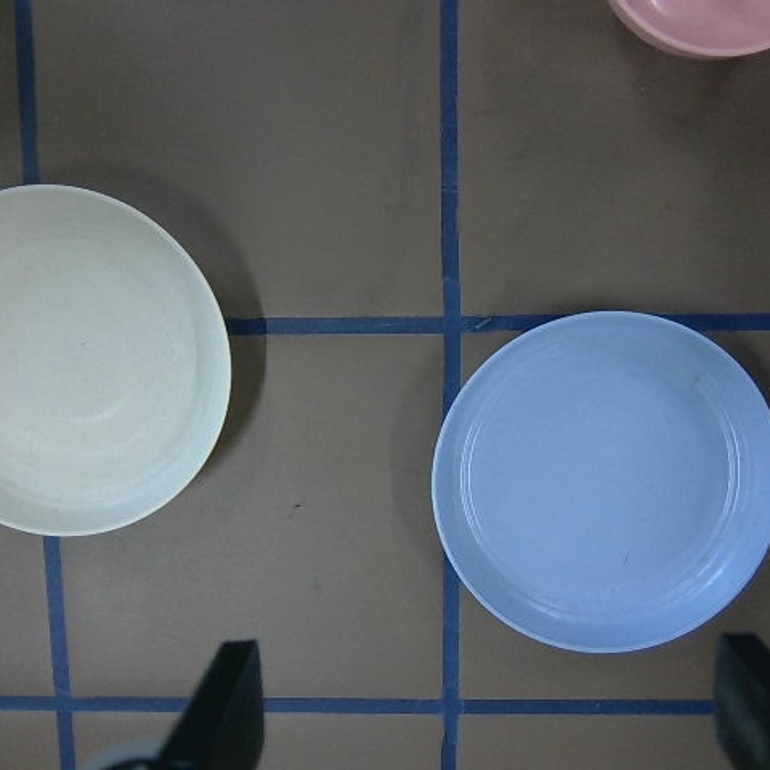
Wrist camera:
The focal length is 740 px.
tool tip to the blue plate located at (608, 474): 30.4 cm
